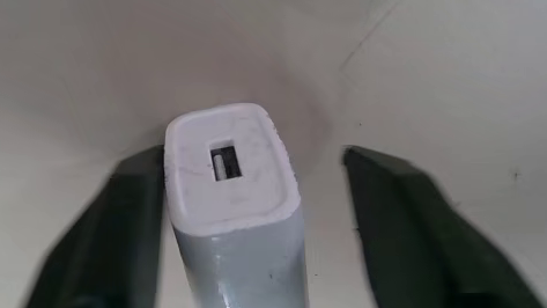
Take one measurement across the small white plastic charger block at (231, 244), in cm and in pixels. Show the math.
Real size ≈ 2.3 cm
Opposite edges: (183, 257), (304, 226)
Apparent size = √((304 - 183)² + (257 - 226)²) = 125 px
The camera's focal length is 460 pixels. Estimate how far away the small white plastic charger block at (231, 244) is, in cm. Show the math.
Depth = focal length · real size / apparent size = 460 · 2.3 / 125 = 8.5 cm
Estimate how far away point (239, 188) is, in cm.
8.3
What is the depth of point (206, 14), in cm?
9.2
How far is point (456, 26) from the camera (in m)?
0.099
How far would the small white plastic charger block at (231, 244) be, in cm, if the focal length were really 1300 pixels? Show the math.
Depth = focal length · real size / apparent size = 1300 · 2.3 / 125 = 23.9 cm
